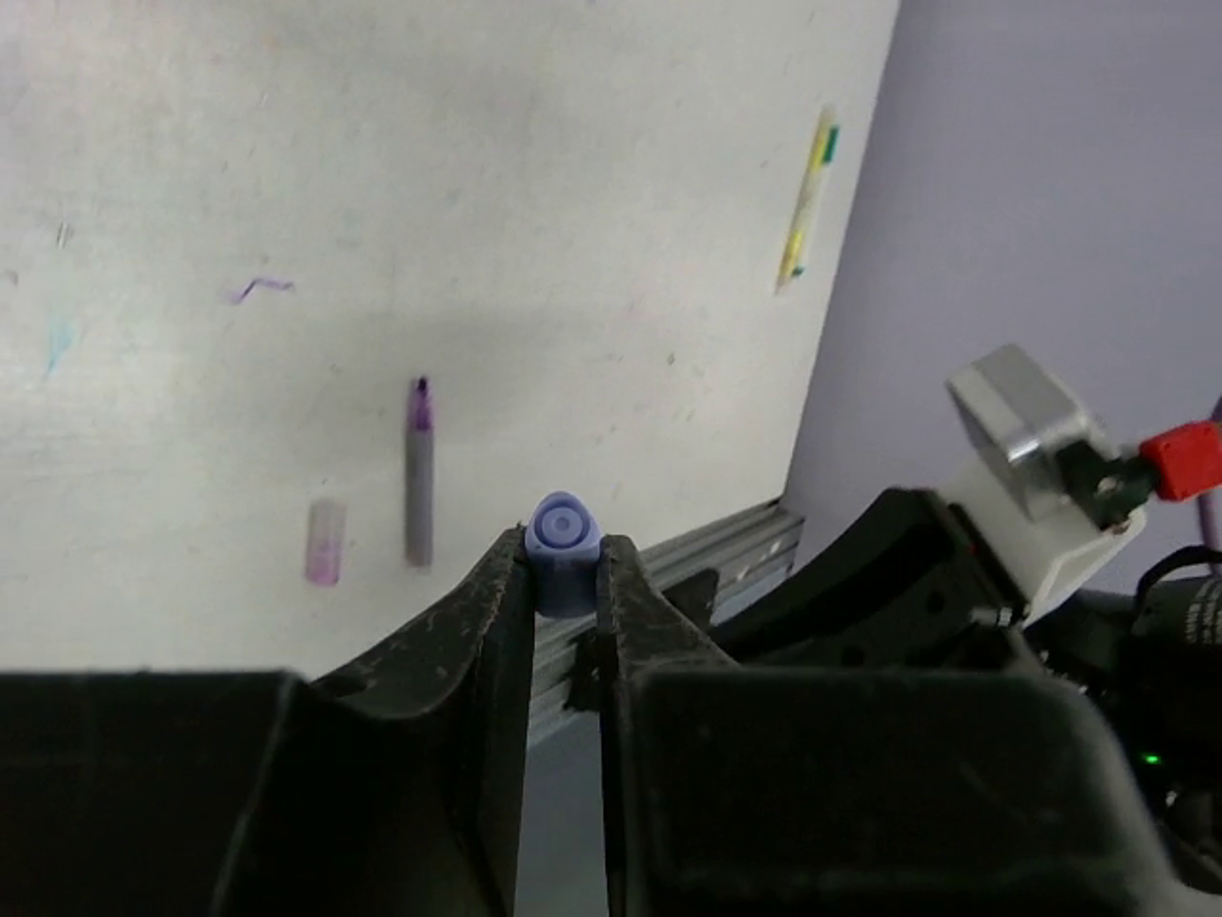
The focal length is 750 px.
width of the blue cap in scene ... 13 millimetres
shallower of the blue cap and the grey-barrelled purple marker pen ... The blue cap
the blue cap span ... 23 millimetres
